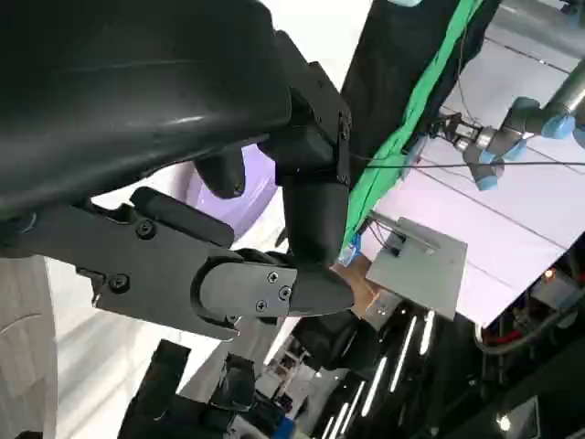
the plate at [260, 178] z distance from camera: 18 inches.
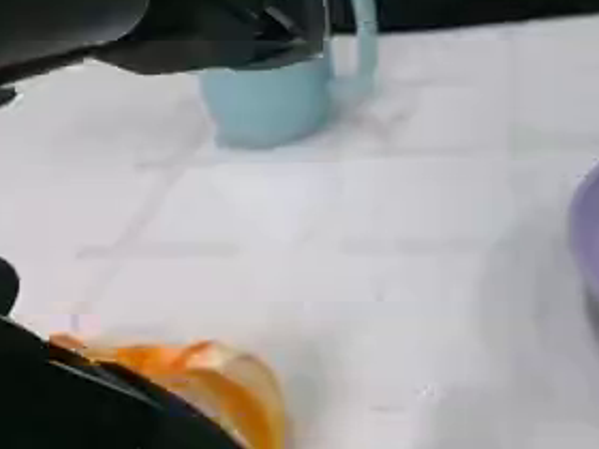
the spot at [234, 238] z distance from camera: 16 inches.
